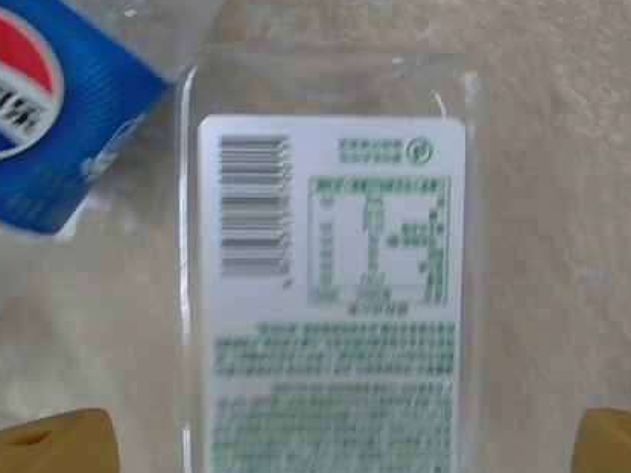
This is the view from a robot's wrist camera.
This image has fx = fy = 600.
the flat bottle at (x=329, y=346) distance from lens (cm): 12.1
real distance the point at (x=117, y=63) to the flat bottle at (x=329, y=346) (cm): 6.8
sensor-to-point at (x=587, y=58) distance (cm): 15.5
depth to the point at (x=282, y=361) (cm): 12.2
